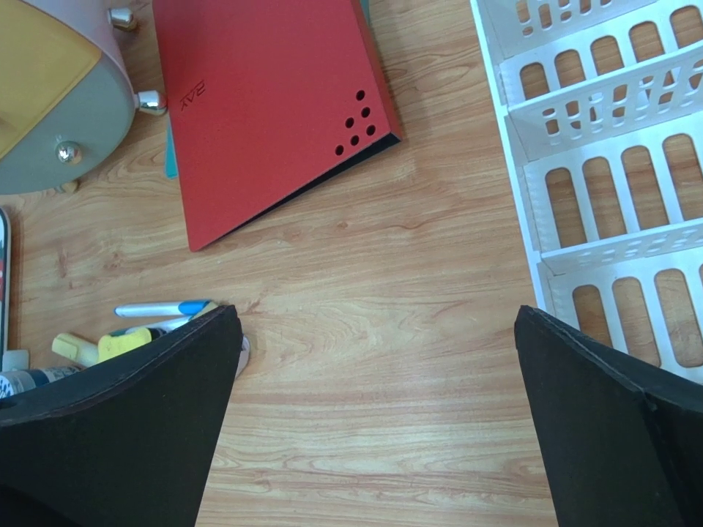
front-most of the surface at (287, 260), the surface at (99, 301): surface at (287, 260)
camera range to the surface at (479, 506) (centimetres): 31
nearer item, the surface at (542, 418) vs the surface at (370, 325): surface at (542, 418)
lens-to-surface at (436, 282) distance (centimetres): 34
